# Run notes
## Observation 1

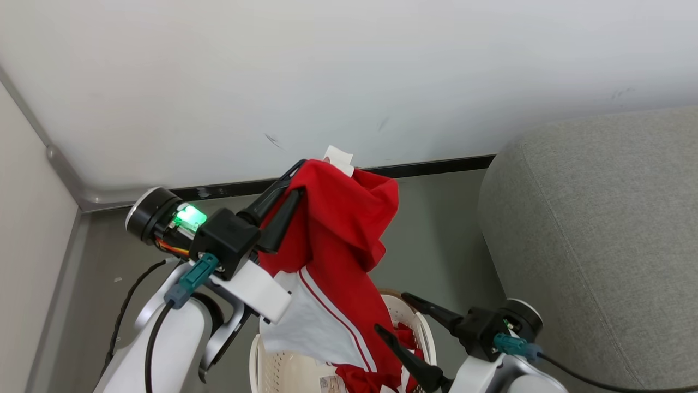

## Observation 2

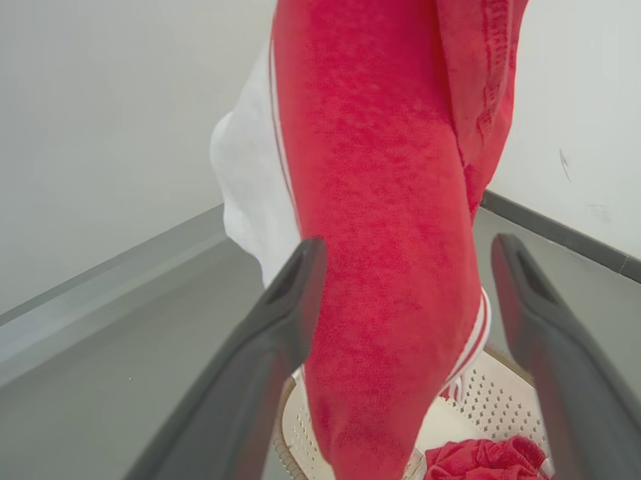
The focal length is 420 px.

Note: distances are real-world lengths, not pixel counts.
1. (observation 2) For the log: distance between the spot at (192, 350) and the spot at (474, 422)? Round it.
approximately 46 centimeters
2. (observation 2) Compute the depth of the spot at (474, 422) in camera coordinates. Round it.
approximately 53 centimeters
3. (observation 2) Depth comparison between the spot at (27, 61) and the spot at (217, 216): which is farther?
the spot at (217, 216)
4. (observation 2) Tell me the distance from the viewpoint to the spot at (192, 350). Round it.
approximately 72 centimeters
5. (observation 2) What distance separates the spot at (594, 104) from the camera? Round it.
approximately 63 centimeters
